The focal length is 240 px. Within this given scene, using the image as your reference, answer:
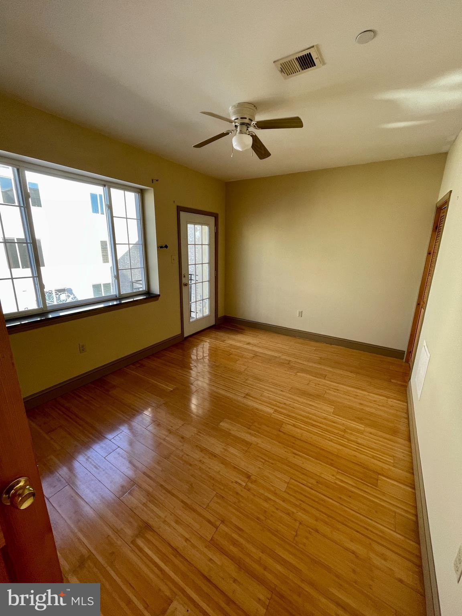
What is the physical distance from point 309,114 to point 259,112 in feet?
1.42

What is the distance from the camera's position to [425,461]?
158cm

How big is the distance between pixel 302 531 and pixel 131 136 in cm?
368

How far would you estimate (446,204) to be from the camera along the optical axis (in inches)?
99.7

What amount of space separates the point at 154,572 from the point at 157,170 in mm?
3739

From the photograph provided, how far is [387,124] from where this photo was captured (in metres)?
2.21

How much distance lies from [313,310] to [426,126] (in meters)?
2.55

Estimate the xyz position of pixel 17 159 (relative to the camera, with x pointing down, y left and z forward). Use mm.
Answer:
(-1312, 1894, 2125)

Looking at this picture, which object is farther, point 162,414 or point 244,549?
point 162,414

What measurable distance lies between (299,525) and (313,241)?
3502 mm

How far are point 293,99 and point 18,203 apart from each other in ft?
8.35

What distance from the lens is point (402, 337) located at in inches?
135

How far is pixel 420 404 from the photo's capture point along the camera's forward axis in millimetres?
2021

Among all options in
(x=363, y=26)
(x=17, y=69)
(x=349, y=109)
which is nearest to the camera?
(x=363, y=26)

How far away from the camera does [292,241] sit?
13.2 ft

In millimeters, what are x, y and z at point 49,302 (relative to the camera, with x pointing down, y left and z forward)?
(-53, 1905, 2520)

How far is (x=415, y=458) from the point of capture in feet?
5.92

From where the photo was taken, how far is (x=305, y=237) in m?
3.90

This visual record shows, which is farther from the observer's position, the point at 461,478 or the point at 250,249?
the point at 250,249

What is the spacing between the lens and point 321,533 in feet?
4.52

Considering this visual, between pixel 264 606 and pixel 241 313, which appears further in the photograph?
pixel 241 313

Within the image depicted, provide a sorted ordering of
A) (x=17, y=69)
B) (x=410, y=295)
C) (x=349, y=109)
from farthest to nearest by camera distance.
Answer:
(x=410, y=295) > (x=349, y=109) > (x=17, y=69)

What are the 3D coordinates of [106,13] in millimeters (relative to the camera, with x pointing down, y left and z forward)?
(-1487, 627, 1212)
